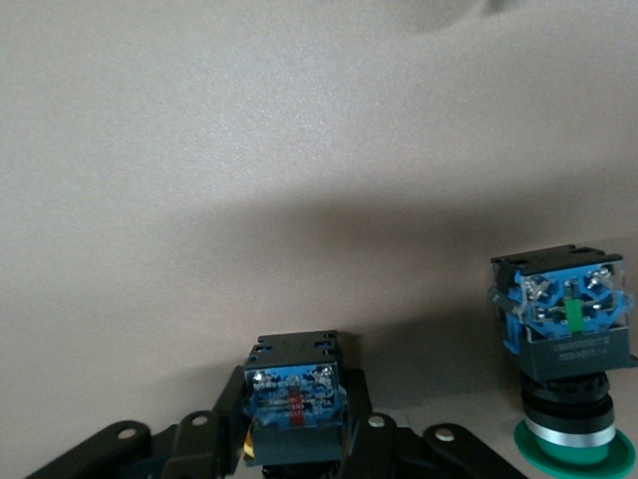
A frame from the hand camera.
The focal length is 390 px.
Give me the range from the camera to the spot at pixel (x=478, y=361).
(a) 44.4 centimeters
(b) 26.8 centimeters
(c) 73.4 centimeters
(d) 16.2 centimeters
d
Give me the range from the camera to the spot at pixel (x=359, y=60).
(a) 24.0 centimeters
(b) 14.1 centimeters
b
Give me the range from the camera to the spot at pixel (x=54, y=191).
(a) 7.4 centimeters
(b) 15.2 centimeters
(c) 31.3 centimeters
b
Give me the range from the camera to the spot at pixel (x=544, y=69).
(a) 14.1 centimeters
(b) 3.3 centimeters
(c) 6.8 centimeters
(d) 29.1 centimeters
a
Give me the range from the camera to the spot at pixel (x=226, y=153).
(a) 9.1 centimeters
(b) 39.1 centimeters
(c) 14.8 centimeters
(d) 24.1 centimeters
c
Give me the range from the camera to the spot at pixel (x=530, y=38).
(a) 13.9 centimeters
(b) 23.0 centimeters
a
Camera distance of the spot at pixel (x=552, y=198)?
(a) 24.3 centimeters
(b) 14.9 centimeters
b
